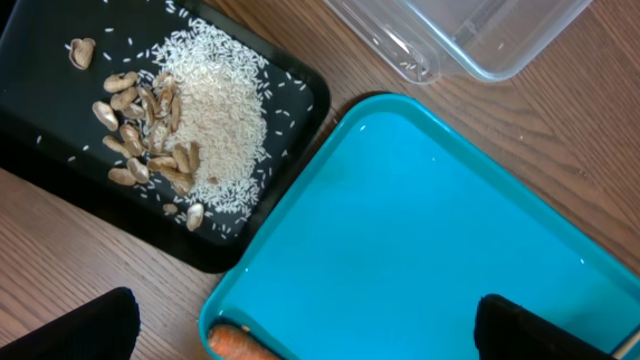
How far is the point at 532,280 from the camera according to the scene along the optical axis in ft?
1.200

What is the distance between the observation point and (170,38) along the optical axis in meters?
0.292

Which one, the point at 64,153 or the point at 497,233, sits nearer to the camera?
the point at 64,153

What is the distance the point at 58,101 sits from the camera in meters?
0.294

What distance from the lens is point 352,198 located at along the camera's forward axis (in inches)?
13.10

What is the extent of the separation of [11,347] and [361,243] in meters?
0.298

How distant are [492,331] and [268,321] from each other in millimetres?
296

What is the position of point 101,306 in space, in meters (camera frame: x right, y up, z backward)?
(-0.049, -0.028, -0.078)

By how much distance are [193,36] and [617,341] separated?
515 mm

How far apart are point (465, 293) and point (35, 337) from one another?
366 millimetres

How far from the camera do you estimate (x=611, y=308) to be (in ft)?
1.247

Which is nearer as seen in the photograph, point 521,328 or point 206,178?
point 521,328

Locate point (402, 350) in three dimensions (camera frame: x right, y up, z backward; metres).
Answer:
(0.084, -0.173, -0.370)

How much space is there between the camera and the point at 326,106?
0.311 metres

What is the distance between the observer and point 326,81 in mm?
312

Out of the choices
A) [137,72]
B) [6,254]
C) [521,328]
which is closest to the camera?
[521,328]

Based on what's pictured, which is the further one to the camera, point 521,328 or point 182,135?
point 182,135

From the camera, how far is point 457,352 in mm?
376

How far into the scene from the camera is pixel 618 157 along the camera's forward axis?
348 millimetres

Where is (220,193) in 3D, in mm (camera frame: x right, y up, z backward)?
(-89, -12, -321)

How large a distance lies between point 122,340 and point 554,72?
0.376 metres

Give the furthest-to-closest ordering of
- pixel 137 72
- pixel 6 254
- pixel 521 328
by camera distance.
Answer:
1. pixel 6 254
2. pixel 137 72
3. pixel 521 328

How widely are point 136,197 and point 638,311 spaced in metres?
0.511
